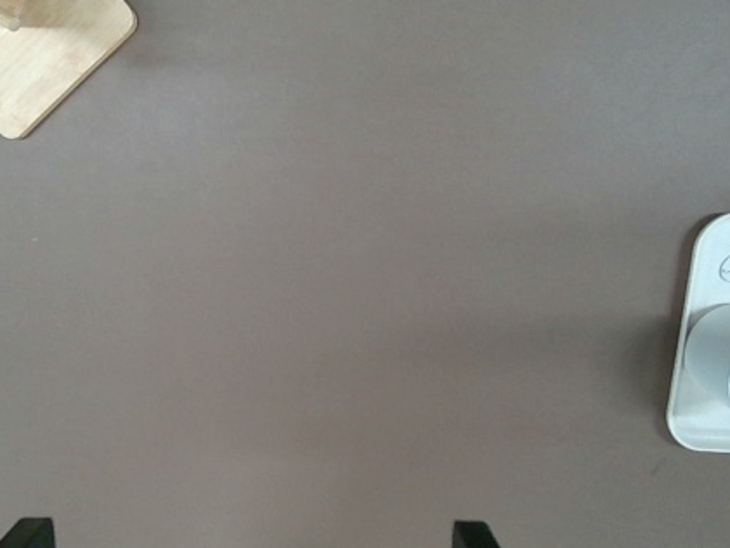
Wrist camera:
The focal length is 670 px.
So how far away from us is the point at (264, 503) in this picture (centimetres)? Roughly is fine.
65 centimetres

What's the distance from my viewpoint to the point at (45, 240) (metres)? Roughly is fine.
0.60 metres

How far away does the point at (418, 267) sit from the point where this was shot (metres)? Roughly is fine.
0.62 metres

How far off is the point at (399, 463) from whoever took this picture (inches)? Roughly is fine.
25 inches

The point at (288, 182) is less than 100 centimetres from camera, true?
yes

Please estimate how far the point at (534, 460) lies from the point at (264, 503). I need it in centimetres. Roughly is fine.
27 centimetres

